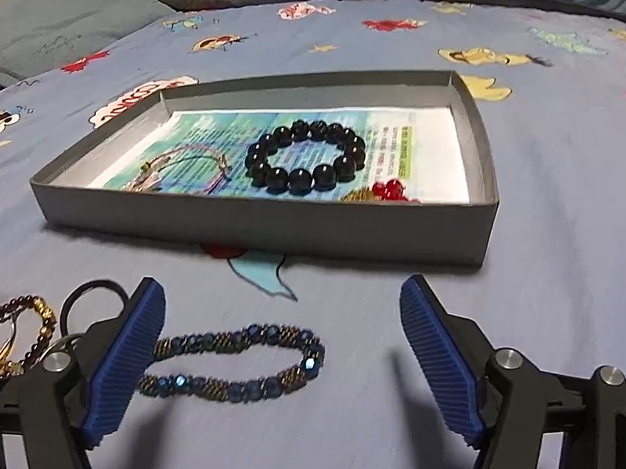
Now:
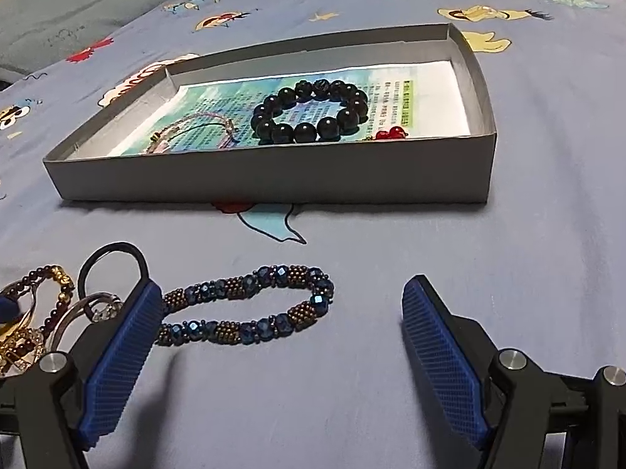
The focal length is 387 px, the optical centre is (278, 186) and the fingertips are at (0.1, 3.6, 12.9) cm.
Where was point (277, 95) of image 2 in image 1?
[273, 134]
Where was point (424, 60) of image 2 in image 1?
[424, 106]
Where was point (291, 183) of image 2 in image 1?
[284, 234]
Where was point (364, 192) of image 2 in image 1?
[358, 249]
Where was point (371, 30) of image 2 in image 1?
[373, 71]
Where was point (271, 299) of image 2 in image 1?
[260, 357]
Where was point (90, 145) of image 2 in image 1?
[78, 168]
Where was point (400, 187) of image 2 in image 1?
[396, 247]
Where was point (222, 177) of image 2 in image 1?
[212, 221]
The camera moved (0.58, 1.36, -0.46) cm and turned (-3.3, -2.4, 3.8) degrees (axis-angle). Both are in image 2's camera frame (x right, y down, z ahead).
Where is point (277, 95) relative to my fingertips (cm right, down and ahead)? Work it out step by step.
Same point in image 1: (273, 134)
Lens distortion: too large to triangulate
Depth ≈ 29.6 cm
Right of the camera = (x - centre x) * depth / focal length = (277 - 278) * 29.6 / 387 = -0.1 cm
Down from the camera = (y - centre y) * depth / focal length = (95 - 186) * 29.6 / 387 = -7.0 cm
Offset = (right, down, depth) - fingertips = (-0.1, -7.0, 29.6) - (0.1, 3.6, 12.9) = (-0.2, -10.6, 16.7) cm
Between the fingers? no
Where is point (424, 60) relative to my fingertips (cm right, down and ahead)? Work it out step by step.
Same point in image 1: (424, 106)
Lens distortion: too large to triangulate
Depth ≈ 30.3 cm
Right of the camera ≈ 12.5 cm
Down from the camera ≈ -10.8 cm
Offset = (right, down, depth) - fingertips = (12.5, -10.8, 30.3) - (0.1, 3.6, 12.9) = (12.4, -14.4, 17.4) cm
Between the fingers? no
